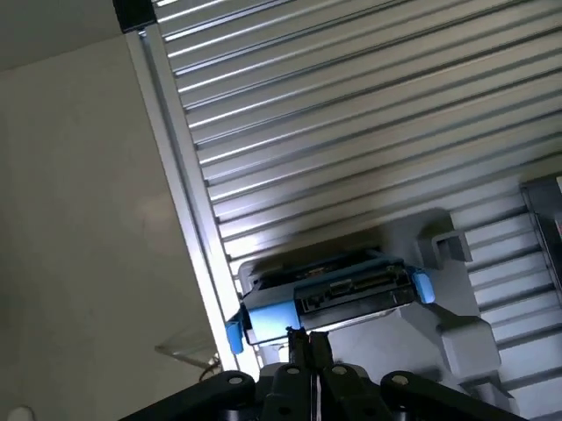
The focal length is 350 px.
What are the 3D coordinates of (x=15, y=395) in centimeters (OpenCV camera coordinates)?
(-97.9, 66.9, 126.6)

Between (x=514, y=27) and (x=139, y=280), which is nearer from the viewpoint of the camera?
(x=514, y=27)

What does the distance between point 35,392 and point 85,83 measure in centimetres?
116.0

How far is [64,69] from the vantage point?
128.5 cm

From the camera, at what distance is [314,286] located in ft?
0.70

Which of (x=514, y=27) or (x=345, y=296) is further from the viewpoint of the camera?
(x=514, y=27)

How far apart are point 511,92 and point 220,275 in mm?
346

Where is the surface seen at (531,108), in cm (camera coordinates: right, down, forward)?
(25.0, -10.6, 34.0)

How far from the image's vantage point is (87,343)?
124.9cm

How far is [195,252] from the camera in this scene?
35.6 cm

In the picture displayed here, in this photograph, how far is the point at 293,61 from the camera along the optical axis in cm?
35.6

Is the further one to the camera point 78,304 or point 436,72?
point 78,304

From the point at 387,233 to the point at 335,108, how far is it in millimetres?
137

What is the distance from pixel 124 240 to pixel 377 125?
1132 millimetres

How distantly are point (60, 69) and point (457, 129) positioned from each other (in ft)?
4.77

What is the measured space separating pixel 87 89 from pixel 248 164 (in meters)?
1.22

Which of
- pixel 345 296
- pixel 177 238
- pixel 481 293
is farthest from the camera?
pixel 177 238

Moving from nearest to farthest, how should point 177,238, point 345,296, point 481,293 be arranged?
1. point 345,296
2. point 481,293
3. point 177,238

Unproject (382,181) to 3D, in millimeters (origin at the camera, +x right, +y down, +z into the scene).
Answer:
(102, -33, 345)

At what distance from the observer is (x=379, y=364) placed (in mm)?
330

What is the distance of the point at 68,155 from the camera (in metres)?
1.27

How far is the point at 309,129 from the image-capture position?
35.3 centimetres

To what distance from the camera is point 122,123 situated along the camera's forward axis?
4.138ft
